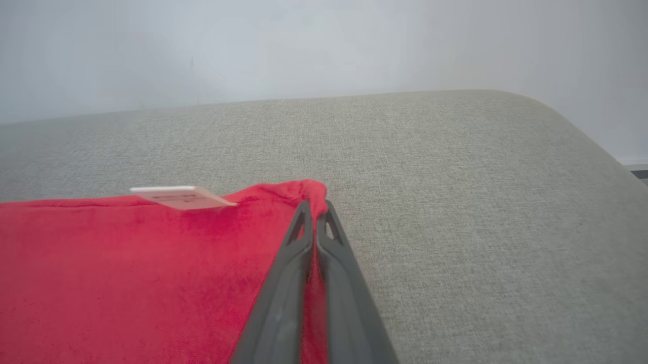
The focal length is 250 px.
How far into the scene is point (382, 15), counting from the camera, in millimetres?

349 mm

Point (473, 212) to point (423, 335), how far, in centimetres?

8.7 cm

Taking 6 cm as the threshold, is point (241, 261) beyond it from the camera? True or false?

True

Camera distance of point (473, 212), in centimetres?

15.8 cm

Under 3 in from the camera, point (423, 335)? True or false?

False

